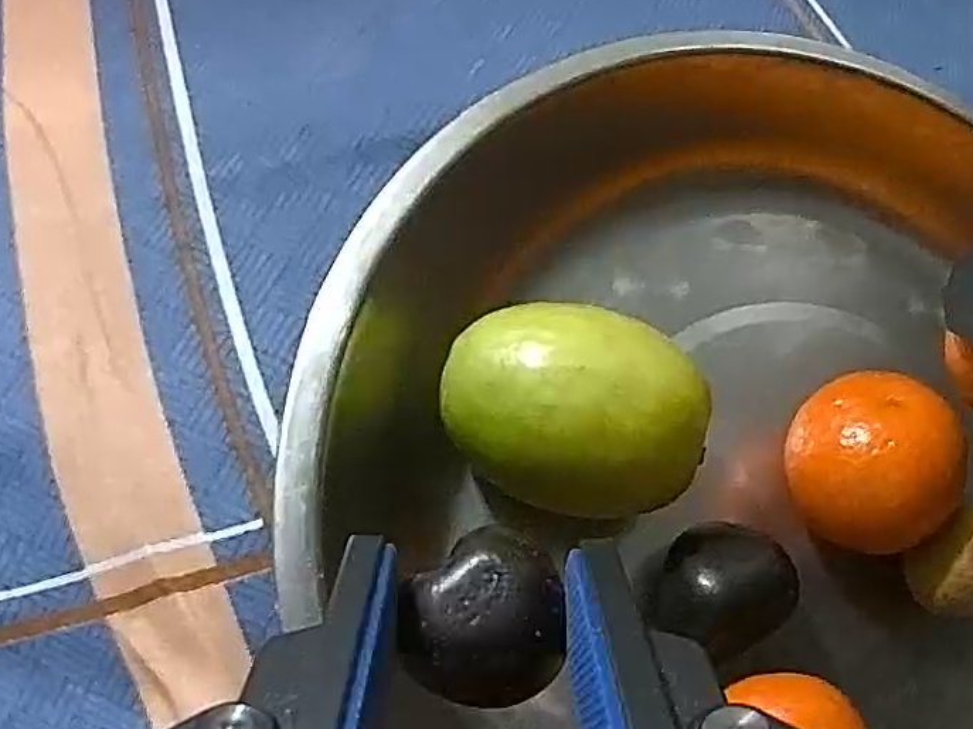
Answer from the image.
- How wide is the green fruit seen at (570,406) from the gripper's point of view?
- 0.048 m
- please estimate depth for the green fruit seen at (570,406)
- 0.147 m
- What distance separates the small dark fruit seen at (483,623) from the camera?
- 0.113 m
